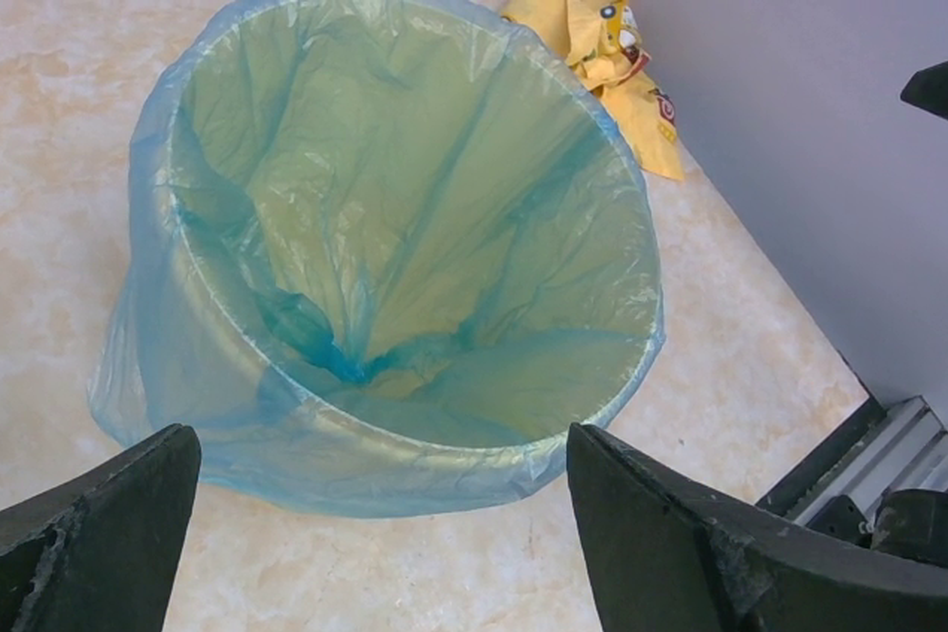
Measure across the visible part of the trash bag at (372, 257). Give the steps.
Real size ~ 24.0 cm
Edge pixels: (131, 257), (656, 257)
Apparent size = 656 - 131 = 525 px
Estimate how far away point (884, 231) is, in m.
0.706
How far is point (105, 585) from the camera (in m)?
0.100
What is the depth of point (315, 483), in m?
0.265
